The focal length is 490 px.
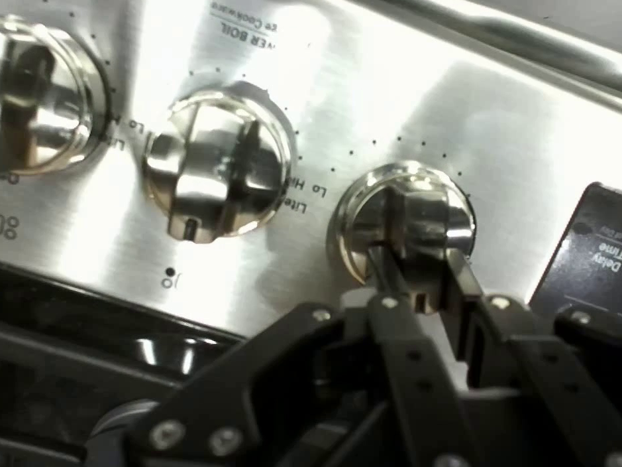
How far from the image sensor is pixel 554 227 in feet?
0.63

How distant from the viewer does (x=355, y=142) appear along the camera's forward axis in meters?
0.18

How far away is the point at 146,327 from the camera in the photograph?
0.697 feet

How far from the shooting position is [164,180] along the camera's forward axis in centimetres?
16.6

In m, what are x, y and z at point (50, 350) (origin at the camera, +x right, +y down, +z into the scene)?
(-0.103, 0.046, 0.196)

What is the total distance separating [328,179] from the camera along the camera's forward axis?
190 millimetres

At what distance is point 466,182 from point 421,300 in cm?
5.3

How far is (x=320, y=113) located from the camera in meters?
0.18

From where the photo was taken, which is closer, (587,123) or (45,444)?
(587,123)

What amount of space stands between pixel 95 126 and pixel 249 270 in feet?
0.26

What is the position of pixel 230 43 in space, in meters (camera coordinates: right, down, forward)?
(-0.029, -0.068, 0.175)

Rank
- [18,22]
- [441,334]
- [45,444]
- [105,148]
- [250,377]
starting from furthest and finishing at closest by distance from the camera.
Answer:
[45,444] → [441,334] → [105,148] → [18,22] → [250,377]

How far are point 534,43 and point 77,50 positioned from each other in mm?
165

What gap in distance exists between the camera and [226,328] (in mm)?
211

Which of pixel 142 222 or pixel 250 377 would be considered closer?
pixel 250 377

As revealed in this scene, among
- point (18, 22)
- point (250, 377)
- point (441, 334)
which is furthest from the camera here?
point (441, 334)

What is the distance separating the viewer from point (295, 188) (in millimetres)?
191

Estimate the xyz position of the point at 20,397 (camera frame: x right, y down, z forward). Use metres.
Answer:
(-0.140, 0.079, 0.241)

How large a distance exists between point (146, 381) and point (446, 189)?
0.463ft

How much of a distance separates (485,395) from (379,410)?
2.2 cm

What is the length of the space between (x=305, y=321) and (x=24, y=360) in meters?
0.14

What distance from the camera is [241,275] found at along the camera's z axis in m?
0.20

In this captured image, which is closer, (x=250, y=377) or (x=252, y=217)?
(x=250, y=377)
